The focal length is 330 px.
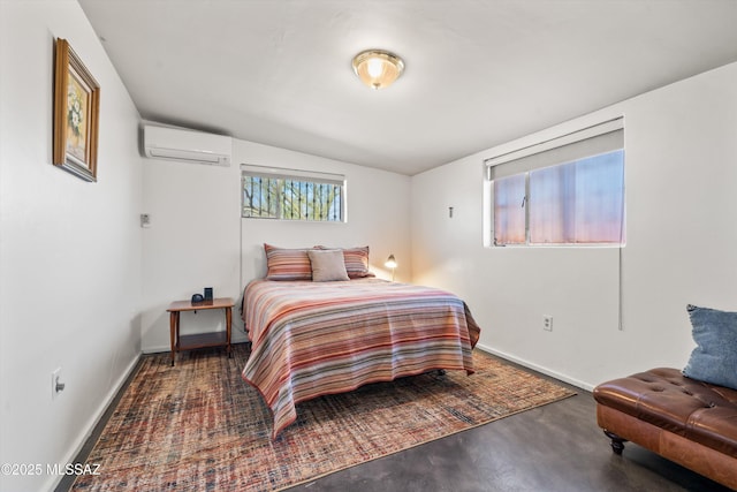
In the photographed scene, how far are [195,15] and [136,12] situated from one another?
332 millimetres

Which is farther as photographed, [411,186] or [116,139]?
[411,186]

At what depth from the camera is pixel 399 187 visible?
4723mm

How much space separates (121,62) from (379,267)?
3.36 metres

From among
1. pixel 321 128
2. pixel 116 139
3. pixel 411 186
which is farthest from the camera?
pixel 411 186

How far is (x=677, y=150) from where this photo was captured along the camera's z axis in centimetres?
201

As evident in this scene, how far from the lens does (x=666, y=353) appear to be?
2.06 metres

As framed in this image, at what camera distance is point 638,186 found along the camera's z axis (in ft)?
7.23

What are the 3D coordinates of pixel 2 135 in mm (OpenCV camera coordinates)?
(-1240, -375, 1108)

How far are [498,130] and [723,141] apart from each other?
1.47 metres

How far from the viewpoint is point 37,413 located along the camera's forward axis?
132 centimetres

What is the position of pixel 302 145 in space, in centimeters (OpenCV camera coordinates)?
(-77, -117, 382)

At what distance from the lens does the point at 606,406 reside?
67.6 inches

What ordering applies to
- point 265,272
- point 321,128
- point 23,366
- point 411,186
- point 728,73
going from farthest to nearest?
point 411,186 > point 265,272 > point 321,128 > point 728,73 > point 23,366

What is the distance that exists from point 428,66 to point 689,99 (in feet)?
5.15

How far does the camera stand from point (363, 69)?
2051 millimetres

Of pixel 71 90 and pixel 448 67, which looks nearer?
pixel 71 90

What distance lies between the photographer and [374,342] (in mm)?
2240

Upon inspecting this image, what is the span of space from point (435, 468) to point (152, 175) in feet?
11.8

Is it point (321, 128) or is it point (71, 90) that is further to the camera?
point (321, 128)

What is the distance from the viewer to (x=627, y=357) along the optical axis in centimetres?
225

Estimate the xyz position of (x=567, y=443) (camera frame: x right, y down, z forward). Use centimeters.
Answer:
(109, 108, 180)

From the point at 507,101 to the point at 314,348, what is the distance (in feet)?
7.33
